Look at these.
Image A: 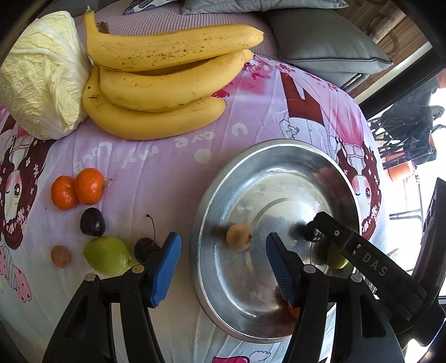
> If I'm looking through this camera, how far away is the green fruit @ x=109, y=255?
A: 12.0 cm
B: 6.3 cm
A: 12.0 cm
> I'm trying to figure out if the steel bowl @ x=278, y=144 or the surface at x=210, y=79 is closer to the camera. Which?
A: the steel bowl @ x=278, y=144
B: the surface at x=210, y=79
B: the surface at x=210, y=79
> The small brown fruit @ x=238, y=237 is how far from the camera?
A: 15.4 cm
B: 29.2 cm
A: 15.4 cm
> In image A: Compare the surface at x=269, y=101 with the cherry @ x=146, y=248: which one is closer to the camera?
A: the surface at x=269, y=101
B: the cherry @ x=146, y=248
B: the cherry @ x=146, y=248
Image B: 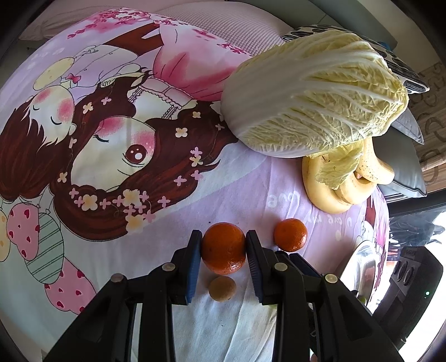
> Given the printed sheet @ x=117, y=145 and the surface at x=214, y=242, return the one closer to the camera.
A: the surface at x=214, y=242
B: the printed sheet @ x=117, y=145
A: the surface at x=214, y=242
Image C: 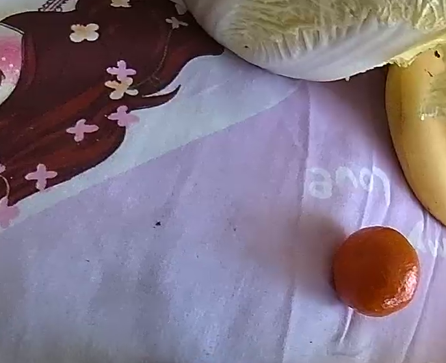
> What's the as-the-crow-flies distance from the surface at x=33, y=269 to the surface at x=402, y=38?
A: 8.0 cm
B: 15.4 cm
B: 15.4 cm
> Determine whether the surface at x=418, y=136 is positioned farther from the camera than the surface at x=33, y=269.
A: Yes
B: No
A: Yes
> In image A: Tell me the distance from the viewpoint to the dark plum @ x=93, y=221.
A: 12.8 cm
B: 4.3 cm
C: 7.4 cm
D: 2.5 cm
A: 12.8 cm
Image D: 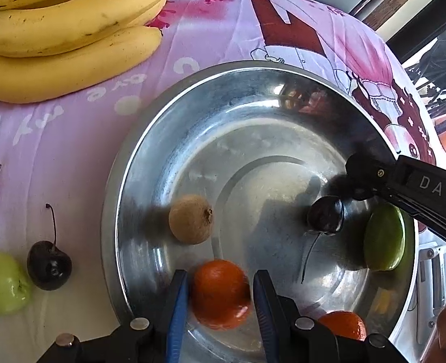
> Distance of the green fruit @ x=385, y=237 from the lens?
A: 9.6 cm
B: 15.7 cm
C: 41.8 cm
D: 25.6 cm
B: 15.7 cm
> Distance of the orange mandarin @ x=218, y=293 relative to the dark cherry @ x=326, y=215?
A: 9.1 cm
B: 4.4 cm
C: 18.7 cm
A: 9.1 cm
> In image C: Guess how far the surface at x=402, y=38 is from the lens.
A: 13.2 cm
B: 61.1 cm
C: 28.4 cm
A: 13.2 cm
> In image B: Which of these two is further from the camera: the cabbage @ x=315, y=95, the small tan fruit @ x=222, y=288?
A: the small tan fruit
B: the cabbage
A: the small tan fruit
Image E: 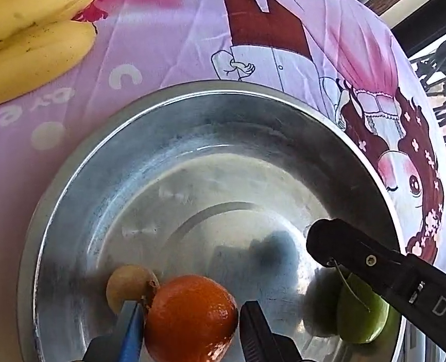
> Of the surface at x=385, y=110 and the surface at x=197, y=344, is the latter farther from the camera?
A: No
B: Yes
A: No
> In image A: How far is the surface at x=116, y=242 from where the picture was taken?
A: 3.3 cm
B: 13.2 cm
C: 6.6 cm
B: 13.2 cm
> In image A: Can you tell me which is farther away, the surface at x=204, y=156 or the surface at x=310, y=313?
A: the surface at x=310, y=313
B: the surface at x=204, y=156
B: the surface at x=204, y=156
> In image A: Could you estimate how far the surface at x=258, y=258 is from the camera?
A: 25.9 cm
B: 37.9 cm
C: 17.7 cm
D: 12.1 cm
C: 17.7 cm
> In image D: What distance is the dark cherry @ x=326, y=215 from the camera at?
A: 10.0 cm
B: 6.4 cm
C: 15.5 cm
C: 15.5 cm
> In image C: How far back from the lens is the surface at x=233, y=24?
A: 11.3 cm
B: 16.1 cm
B: 16.1 cm
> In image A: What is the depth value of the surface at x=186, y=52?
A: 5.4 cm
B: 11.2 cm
B: 11.2 cm
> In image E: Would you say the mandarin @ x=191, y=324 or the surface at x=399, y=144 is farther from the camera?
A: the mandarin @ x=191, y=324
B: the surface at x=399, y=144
B: the surface at x=399, y=144
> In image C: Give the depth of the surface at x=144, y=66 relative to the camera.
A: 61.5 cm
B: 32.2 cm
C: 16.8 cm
C: 16.8 cm
